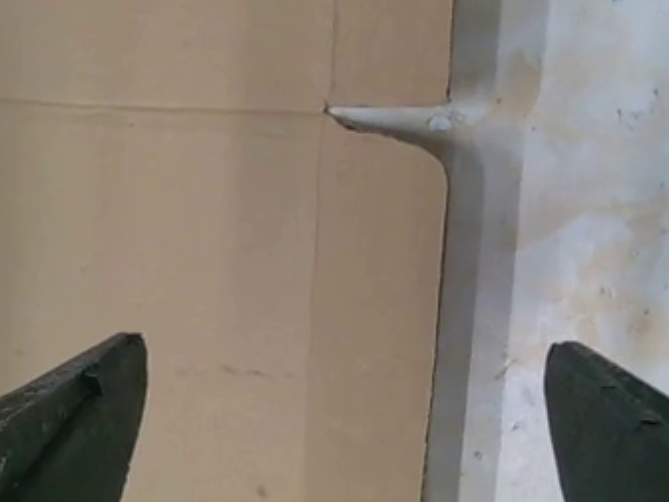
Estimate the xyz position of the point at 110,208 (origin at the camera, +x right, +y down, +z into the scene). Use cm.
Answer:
(-8.8, -1.7, 31.1)

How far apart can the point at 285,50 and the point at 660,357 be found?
0.516ft

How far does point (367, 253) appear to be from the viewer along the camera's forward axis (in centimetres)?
26.1

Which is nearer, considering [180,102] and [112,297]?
[180,102]

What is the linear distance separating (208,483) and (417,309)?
0.380 ft

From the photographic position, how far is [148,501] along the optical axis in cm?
32.1

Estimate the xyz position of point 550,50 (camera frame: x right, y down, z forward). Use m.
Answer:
(0.065, -0.060, 0.233)

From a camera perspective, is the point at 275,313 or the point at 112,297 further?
the point at 112,297

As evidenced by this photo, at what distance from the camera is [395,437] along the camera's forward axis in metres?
0.27

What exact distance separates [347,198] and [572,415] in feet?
0.47

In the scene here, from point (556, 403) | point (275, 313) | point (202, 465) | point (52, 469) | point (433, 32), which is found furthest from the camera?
point (202, 465)

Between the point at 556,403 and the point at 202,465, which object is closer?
the point at 556,403

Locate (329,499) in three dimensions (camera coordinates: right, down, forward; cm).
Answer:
(-0.2, 9.1, 28.5)

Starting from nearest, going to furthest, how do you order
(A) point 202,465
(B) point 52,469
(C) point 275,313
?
(B) point 52,469 < (C) point 275,313 < (A) point 202,465

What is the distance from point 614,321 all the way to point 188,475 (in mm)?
176

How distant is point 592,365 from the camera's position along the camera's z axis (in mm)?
126

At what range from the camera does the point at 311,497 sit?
0.29m

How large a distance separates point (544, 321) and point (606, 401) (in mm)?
131

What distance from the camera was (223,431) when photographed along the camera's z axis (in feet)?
0.99

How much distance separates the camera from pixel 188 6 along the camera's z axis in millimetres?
285

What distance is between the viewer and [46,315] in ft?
1.09

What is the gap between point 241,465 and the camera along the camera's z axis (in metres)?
0.30

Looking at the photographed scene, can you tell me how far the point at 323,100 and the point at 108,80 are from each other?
0.09m
